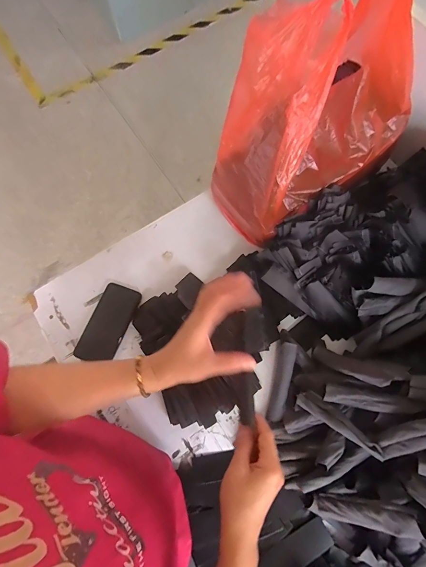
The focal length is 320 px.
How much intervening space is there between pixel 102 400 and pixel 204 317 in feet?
0.510

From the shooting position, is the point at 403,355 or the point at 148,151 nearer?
the point at 403,355

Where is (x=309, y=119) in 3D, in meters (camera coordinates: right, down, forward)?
(0.137, -0.230, 0.446)

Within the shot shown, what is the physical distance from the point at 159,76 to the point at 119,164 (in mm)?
562

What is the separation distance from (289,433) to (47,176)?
169.9 centimetres

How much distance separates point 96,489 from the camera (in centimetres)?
30.3

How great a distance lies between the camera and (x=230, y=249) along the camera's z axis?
27.20 inches

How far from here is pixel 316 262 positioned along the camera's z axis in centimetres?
57.8

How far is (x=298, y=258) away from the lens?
0.579m

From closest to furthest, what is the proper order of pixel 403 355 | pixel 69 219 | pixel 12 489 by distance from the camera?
1. pixel 12 489
2. pixel 403 355
3. pixel 69 219

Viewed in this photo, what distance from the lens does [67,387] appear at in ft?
1.200

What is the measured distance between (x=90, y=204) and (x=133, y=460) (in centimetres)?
145.8

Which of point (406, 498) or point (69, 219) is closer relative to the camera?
point (406, 498)

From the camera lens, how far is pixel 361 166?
57.8 centimetres

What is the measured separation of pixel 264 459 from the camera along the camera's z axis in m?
0.378

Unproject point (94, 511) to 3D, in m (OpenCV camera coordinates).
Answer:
(-0.105, 0.205, 0.281)

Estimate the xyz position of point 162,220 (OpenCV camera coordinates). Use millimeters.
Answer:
(-114, -143, 729)

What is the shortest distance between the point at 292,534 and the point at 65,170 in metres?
1.774

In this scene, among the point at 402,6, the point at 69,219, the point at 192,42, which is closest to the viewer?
the point at 402,6

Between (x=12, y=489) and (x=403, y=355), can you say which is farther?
(x=403, y=355)

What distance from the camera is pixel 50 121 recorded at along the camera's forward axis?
1.823 meters

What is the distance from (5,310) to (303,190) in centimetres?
146.6

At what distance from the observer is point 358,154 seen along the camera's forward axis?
0.577 m
